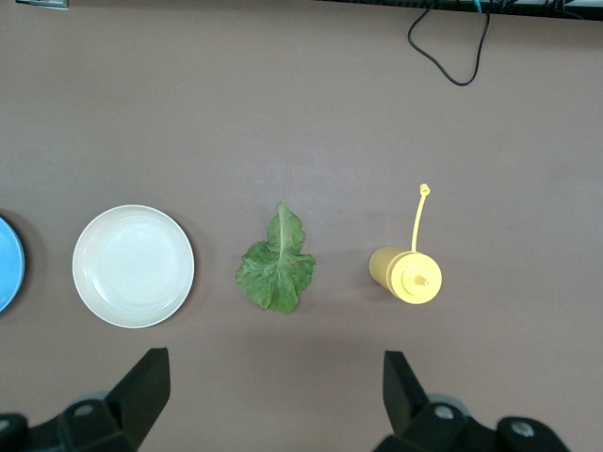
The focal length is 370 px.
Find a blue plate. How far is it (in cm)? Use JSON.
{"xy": [11, 250], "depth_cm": 59.2}
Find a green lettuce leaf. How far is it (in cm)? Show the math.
Location: (273, 273)
Opposite edges: (254, 302), (303, 232)
Size in the image = √((303 - 254)² + (302 - 232)²) = 85 px
Physical size ≈ 13.9 cm
Distance = focal length · physical size / size in the image = 370 · 13.9 / 85 = 60.5 cm
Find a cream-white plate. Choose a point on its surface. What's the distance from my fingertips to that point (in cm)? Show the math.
Where the fingertips would meet: pixel (279, 360), depth ≈ 16.4 cm
Cream-white plate: pixel (133, 253), depth ≈ 59.8 cm
Ahead = object depth - fingertip depth = 59.8 - 16.4 = 43.4 cm
Right of the fingertips ≈ -27.0 cm
Down from the fingertips ≈ -1.7 cm
Total distance = √(ahead² + right² + down²) = √(43.4² + (-27.0)² + (-1.7)²) = 51.1 cm
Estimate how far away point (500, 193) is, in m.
0.60
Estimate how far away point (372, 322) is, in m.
0.60
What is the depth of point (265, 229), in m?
0.60
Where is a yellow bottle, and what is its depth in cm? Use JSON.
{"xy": [409, 273], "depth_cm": 43.0}
